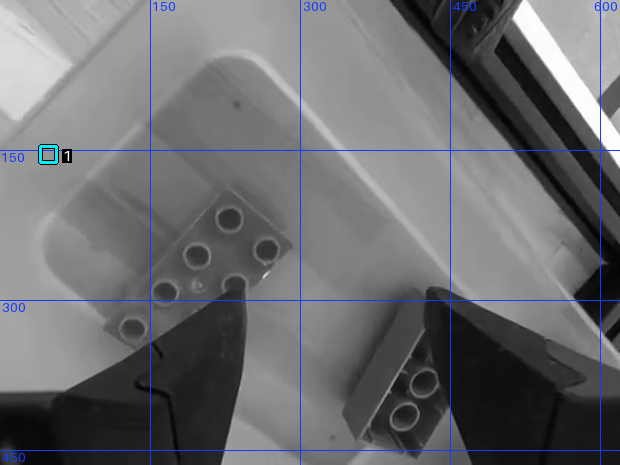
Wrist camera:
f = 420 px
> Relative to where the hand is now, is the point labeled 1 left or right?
left
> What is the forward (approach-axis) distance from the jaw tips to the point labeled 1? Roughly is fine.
around 5 centimeters
